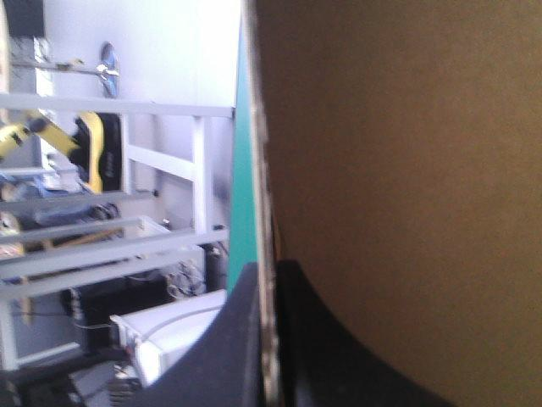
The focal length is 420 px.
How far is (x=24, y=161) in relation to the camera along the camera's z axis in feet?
14.253

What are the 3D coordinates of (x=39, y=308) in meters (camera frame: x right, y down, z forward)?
(-1.265, 0.696, 2.347)

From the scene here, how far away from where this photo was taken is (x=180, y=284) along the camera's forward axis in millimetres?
2178

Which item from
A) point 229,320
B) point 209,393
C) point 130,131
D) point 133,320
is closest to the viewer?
point 209,393

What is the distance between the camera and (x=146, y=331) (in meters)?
1.282

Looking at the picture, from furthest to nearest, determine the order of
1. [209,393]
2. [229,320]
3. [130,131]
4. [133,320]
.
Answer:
[130,131], [133,320], [229,320], [209,393]

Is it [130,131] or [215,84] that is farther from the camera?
[130,131]

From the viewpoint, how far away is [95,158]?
3.182 m

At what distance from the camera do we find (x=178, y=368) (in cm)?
7.0

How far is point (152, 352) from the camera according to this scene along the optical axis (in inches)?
47.17

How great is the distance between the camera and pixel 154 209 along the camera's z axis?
8.970 feet

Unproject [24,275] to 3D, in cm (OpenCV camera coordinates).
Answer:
(-94.6, 36.3, 164.6)

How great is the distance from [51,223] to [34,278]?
4.672ft

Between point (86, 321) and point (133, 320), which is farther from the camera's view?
point (86, 321)

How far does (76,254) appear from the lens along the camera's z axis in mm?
1712

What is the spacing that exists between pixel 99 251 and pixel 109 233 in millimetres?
1363

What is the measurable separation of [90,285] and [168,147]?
0.830 metres

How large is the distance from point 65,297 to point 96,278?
0.334 meters

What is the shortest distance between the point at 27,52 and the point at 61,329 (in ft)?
11.184

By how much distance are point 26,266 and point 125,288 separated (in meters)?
0.589

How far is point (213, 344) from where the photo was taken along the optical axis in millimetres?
77

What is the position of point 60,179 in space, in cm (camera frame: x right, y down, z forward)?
(-184.0, -2.9, 375.4)

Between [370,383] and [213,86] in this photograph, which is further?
[213,86]
